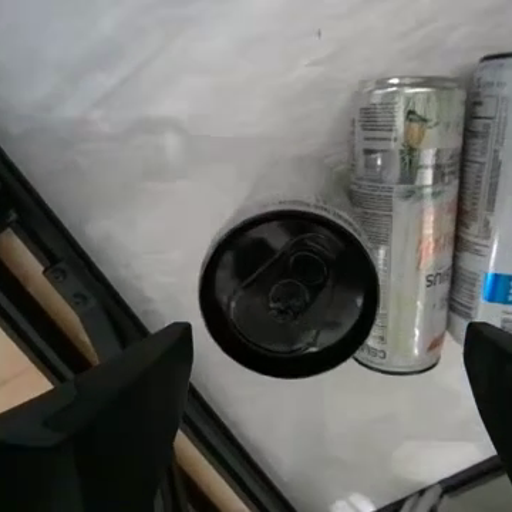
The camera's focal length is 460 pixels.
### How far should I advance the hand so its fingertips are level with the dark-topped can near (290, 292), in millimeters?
Estimated 28 millimeters.

